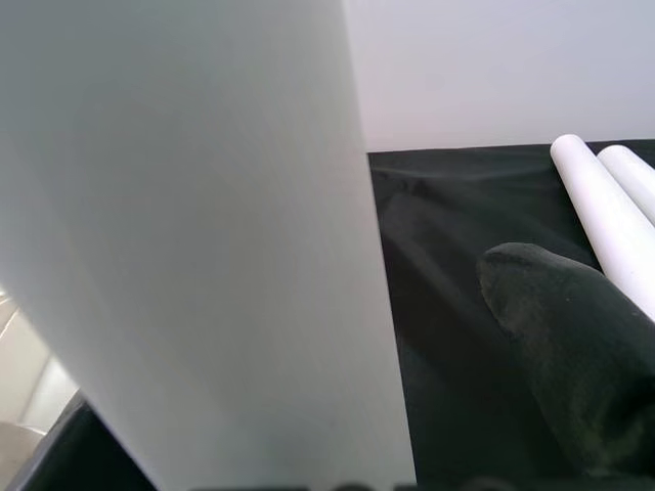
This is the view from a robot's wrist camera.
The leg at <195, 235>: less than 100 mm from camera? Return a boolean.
True
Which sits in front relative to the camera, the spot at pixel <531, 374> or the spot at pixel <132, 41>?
spot at pixel <132, 41>
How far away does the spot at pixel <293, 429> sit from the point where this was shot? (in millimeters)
68
